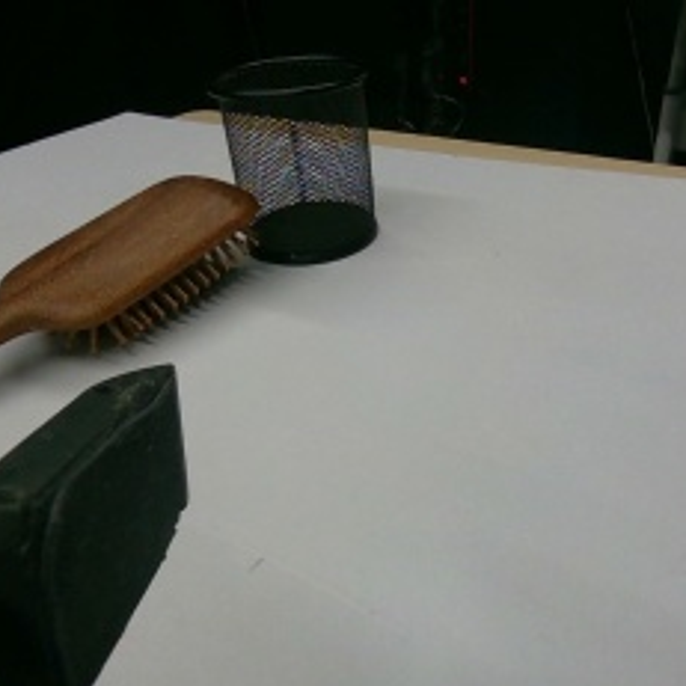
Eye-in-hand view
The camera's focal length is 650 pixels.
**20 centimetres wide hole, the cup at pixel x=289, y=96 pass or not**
yes

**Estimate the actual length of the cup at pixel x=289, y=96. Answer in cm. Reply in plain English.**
around 12.5 centimetres

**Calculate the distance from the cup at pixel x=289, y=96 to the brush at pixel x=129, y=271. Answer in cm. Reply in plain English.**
About 11.6 centimetres apart.

